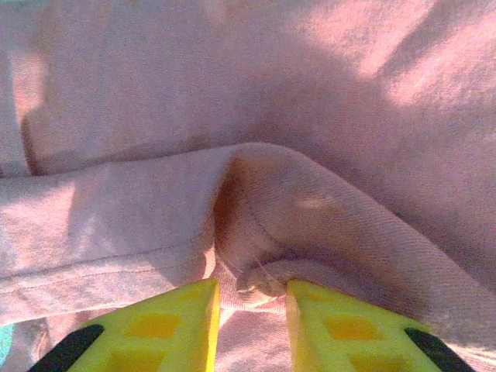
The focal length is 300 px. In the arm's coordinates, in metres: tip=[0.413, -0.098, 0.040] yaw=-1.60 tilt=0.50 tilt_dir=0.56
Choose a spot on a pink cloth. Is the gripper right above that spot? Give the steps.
Pink cloth: at (374, 88)
Spot straight below the gripper: (258, 288)
Error right in the image ≈ 0.036 m
Error up in the image ≈ 0.066 m
Image right, in the arm's axes = (cos(yaw), sin(yaw)) = (cos(-1.60), sin(-1.60)) = (-0.029, -1.000)
Image up, in the arm's axes = (-sin(yaw), cos(yaw)) = (1.000, -0.029)
Move = error right × image right + error up × image up = 0.036 × (-0.029, -1.000) + 0.066 × (1.000, -0.029) = (0.065, -0.038) m
Goal = tip + move = (0.413, -0.098) + (0.065, -0.038) = (0.478, -0.136) m
Length of the move = √(0.065² + (-0.038)²) = 0.075 m
Lined up (within 0.02 m)? 0.075 ≥ 0.02, so no
